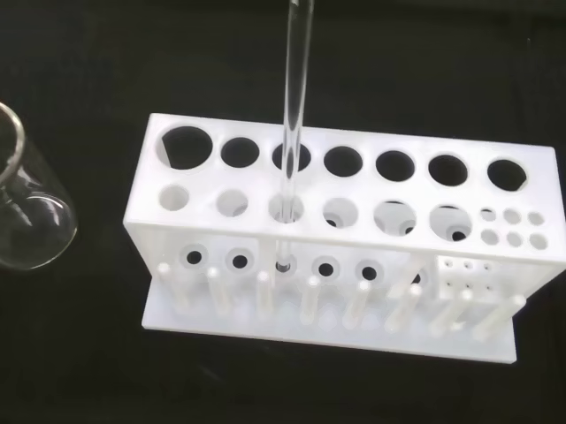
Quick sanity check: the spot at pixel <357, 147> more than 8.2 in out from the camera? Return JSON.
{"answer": true}
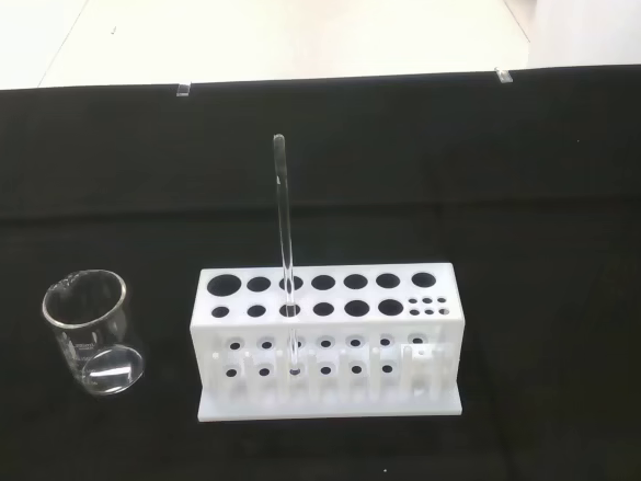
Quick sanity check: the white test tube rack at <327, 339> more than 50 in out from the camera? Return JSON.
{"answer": false}
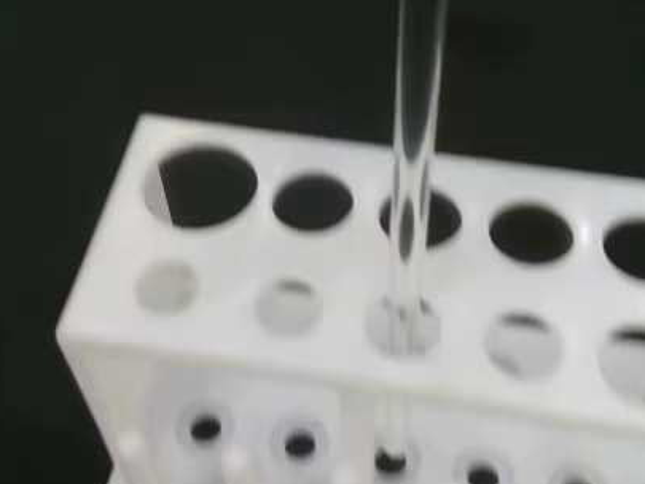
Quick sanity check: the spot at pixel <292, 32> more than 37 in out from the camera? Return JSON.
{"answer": false}
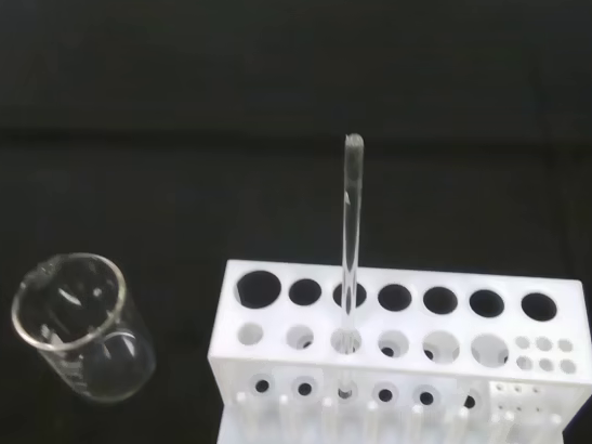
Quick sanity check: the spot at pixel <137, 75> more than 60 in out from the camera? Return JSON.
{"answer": false}
